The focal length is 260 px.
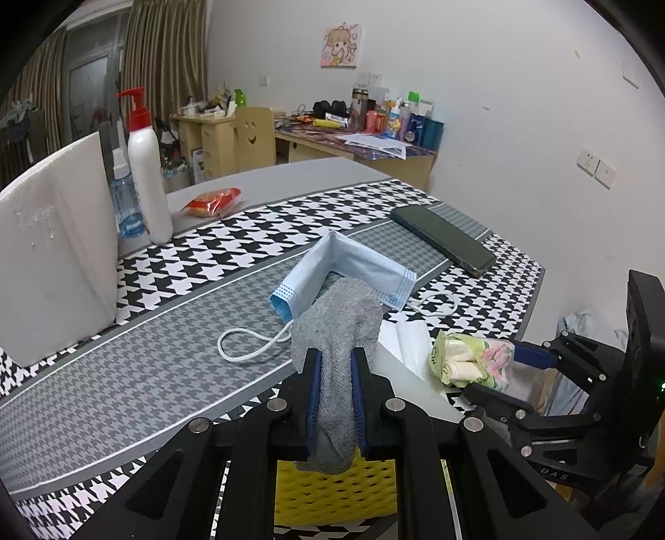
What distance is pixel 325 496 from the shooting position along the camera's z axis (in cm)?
10.9

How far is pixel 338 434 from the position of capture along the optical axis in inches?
3.71

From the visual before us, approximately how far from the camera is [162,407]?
0.448 feet

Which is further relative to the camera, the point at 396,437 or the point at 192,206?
the point at 192,206

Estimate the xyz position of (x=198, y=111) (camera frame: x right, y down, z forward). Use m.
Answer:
(-1.379, -1.792, 1.850)

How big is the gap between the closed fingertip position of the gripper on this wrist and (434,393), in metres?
0.085

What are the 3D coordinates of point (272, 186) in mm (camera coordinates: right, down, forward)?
(-106, -177, 408)

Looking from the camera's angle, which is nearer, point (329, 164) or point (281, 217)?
point (281, 217)

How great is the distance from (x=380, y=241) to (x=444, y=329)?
0.144 metres

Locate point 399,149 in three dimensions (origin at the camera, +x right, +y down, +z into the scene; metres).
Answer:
(0.233, -0.503, 0.803)

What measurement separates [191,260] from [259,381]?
0.546ft

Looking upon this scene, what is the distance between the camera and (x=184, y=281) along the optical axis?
0.227 meters

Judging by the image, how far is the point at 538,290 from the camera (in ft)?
0.969

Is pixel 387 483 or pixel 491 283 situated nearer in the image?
pixel 387 483

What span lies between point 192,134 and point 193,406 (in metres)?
2.592

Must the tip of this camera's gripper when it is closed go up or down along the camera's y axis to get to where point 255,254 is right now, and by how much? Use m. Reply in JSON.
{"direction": "up", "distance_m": 0.073}

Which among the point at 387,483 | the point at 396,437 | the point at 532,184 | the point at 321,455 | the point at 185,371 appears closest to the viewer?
the point at 396,437

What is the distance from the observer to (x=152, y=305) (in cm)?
19.9

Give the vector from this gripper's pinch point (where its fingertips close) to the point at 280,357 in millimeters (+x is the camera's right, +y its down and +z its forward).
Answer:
(-40, 17, 54)

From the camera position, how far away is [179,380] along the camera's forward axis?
0.154 m

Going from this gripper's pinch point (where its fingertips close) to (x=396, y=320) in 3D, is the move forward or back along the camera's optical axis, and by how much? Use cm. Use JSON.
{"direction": "forward", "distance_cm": 9.4}

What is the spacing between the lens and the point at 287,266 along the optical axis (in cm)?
26.0

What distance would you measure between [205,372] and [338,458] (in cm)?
12.2

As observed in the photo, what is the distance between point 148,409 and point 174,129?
3234 mm

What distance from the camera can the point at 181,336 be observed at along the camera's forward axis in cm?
18.2

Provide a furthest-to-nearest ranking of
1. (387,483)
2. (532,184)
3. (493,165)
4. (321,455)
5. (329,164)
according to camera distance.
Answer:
1. (493,165)
2. (532,184)
3. (329,164)
4. (387,483)
5. (321,455)

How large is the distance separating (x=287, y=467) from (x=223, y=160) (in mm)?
1834
